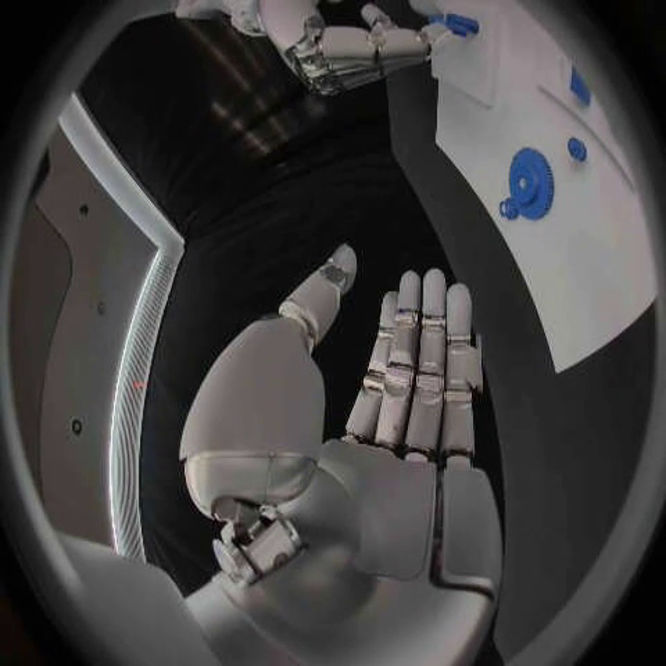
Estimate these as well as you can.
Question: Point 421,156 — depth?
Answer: About 0.384 meters.

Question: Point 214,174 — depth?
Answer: About 0.926 meters.

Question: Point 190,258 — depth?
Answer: About 1.140 meters.

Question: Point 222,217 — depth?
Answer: About 1.170 meters.

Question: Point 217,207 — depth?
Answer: About 1.120 meters.

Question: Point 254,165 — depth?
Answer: About 0.971 meters.

